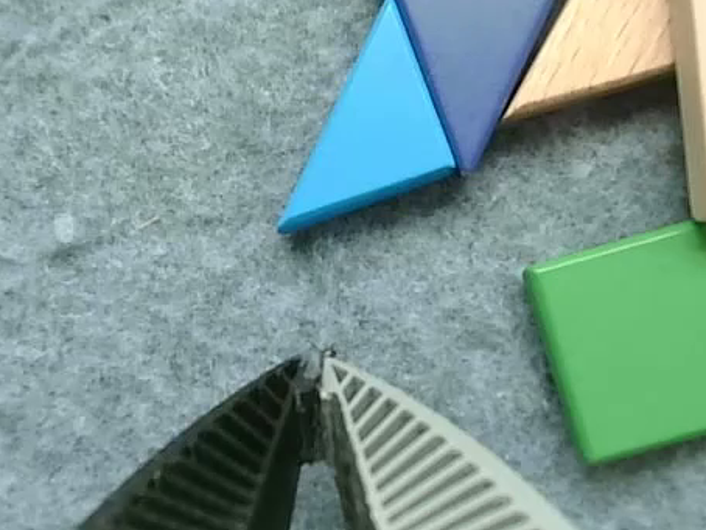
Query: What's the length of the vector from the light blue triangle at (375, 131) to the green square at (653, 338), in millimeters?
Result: 59mm.
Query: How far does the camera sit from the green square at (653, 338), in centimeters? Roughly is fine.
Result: 12cm.
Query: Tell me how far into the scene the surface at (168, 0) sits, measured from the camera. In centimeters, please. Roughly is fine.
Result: 14cm.
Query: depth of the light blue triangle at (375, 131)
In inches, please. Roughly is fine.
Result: 5in.
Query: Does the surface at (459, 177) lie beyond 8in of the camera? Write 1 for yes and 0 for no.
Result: 0
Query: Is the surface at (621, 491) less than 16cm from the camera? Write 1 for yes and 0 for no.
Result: 1
